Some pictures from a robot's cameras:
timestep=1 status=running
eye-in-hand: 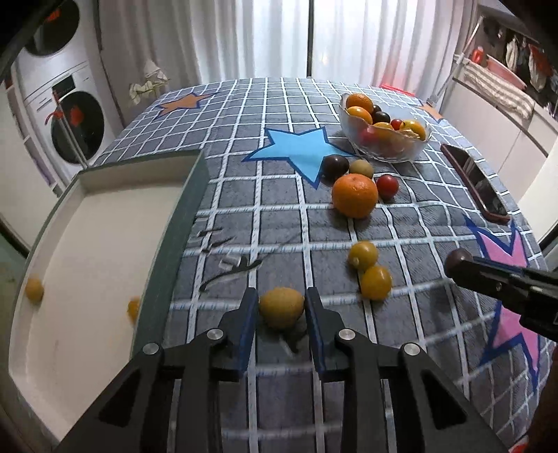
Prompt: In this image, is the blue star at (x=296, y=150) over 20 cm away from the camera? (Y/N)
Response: Y

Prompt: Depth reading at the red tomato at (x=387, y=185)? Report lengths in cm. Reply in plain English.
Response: The depth at the red tomato at (x=387, y=185) is 18.3 cm.

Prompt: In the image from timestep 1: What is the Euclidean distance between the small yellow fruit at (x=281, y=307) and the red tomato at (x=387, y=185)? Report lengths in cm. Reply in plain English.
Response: Straight-line distance, the small yellow fruit at (x=281, y=307) to the red tomato at (x=387, y=185): 15.1 cm.

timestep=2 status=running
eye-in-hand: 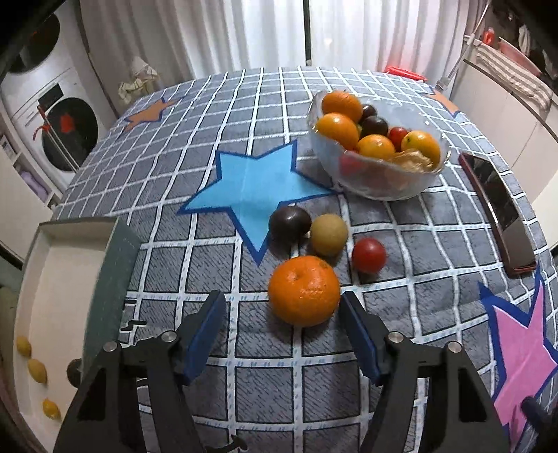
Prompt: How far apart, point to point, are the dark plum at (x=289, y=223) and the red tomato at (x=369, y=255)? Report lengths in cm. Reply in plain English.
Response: Straight-line distance, the dark plum at (x=289, y=223) to the red tomato at (x=369, y=255): 5.3 cm.

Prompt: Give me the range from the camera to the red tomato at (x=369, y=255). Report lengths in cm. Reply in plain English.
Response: The distance from the camera to the red tomato at (x=369, y=255) comes out to 12.2 cm.

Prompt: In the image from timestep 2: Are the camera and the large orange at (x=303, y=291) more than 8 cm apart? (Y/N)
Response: Y

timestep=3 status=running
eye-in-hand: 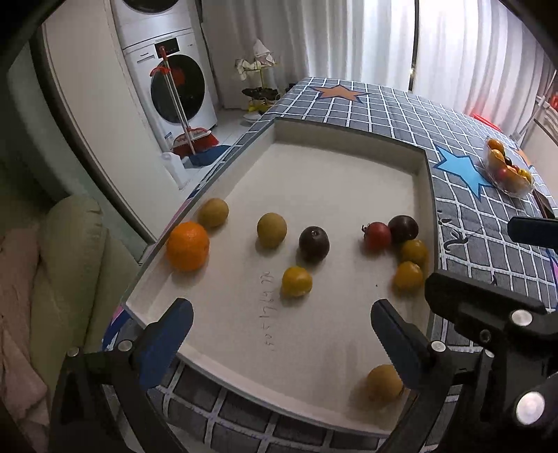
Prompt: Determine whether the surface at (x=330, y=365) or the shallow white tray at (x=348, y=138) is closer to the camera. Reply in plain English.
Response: Comparing the surface at (x=330, y=365) and the shallow white tray at (x=348, y=138), the smaller distance from the camera belongs to the surface at (x=330, y=365).

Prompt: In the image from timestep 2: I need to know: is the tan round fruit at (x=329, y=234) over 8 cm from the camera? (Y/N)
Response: Y

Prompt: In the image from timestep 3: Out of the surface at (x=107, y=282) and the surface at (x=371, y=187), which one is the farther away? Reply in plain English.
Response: In terms of distance to the camera, between the surface at (x=107, y=282) and the surface at (x=371, y=187) the larger belongs to the surface at (x=107, y=282).

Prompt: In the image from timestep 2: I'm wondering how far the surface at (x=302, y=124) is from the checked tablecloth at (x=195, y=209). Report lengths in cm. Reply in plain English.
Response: As the crow flies, the checked tablecloth at (x=195, y=209) to the surface at (x=302, y=124) is 15.6 cm.

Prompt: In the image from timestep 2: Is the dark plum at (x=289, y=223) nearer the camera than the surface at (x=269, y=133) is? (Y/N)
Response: Y

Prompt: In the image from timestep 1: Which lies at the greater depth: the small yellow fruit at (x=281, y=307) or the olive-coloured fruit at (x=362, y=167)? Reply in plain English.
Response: In terms of distance to the camera, between the small yellow fruit at (x=281, y=307) and the olive-coloured fruit at (x=362, y=167) the larger belongs to the olive-coloured fruit.

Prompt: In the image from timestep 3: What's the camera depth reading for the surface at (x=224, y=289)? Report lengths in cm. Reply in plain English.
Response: Measured from the camera, the surface at (x=224, y=289) is 16.4 cm away.

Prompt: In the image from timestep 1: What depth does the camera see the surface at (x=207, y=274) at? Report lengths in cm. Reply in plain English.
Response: The depth at the surface at (x=207, y=274) is 14.6 cm.

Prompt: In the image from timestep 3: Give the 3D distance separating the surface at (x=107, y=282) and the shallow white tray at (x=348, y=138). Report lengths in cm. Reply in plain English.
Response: The segment joining the surface at (x=107, y=282) and the shallow white tray at (x=348, y=138) has a length of 60.2 cm.

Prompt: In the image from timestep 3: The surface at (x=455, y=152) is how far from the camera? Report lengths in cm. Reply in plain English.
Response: The surface at (x=455, y=152) is at a depth of 26.6 cm.

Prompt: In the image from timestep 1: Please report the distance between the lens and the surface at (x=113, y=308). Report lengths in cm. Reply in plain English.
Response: Looking through the camera, the surface at (x=113, y=308) is about 12.5 cm away.

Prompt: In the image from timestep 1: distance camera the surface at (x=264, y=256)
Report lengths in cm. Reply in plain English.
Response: The z-distance from the camera to the surface at (x=264, y=256) is 15.7 cm.

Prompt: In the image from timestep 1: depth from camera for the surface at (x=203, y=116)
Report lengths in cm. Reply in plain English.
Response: The camera sees the surface at (x=203, y=116) at a depth of 31.1 cm.

